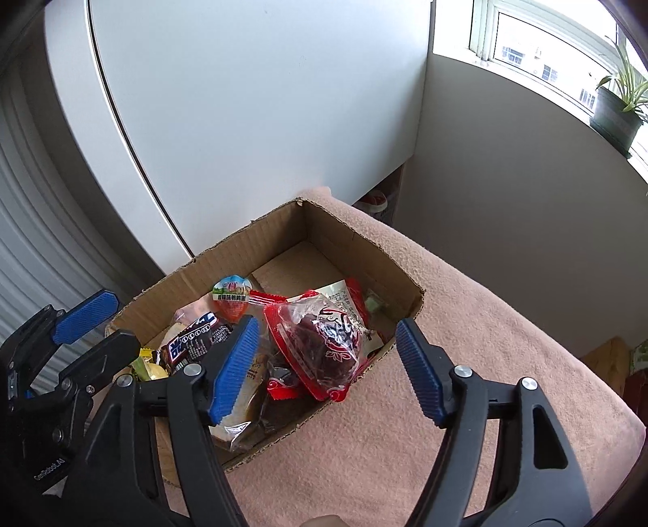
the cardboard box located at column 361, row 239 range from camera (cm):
22.2
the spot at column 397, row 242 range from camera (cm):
29.0
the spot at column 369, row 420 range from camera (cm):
17.7
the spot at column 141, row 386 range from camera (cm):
6.2
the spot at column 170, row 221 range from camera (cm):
22.7
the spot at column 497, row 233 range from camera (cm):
59.1
